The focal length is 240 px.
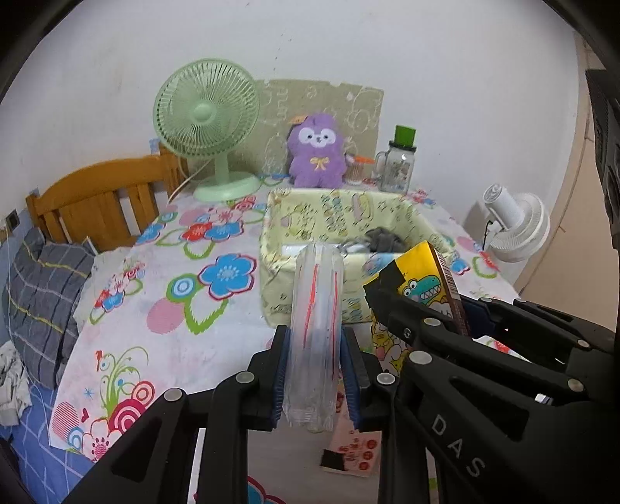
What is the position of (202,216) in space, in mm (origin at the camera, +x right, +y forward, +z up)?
(-225, 445, 113)

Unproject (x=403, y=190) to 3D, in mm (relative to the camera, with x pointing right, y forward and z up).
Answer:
(234, 561, 207)

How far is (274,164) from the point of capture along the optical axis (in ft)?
2.074

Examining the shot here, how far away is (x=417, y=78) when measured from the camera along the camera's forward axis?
471 millimetres

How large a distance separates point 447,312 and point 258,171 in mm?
666

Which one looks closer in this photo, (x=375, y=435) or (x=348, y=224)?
(x=375, y=435)

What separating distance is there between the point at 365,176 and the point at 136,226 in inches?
30.77

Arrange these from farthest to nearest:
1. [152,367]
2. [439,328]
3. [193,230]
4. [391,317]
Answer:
1. [193,230]
2. [152,367]
3. [391,317]
4. [439,328]

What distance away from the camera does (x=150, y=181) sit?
0.567 meters

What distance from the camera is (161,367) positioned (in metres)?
0.202

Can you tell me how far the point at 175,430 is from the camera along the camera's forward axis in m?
0.047

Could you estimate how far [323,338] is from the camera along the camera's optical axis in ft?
0.351

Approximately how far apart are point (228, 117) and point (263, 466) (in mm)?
510

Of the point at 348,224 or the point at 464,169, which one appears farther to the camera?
the point at 464,169

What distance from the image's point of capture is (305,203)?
0.315m

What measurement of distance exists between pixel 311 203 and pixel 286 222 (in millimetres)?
45

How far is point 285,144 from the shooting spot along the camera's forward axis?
59.8 centimetres

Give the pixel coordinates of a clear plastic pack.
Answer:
(316, 333)
